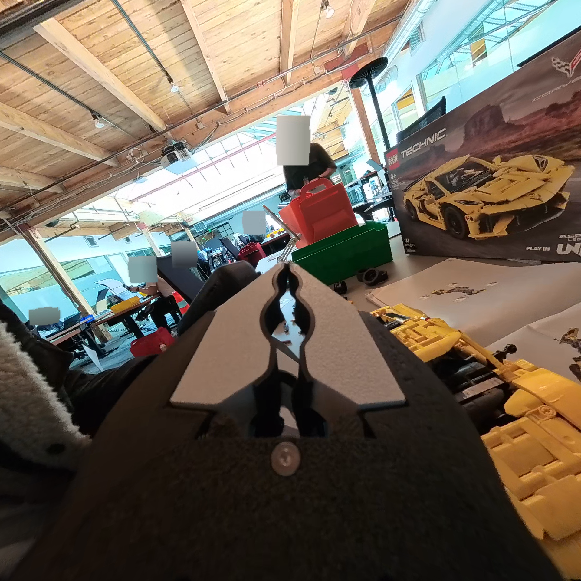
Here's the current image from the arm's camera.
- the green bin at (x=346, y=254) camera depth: 65.0 cm
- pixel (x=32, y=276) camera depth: 483.7 cm
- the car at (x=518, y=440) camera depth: 14.3 cm
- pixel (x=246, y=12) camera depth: 310.6 cm
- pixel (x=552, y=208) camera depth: 33.2 cm
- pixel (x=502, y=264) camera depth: 40.8 cm
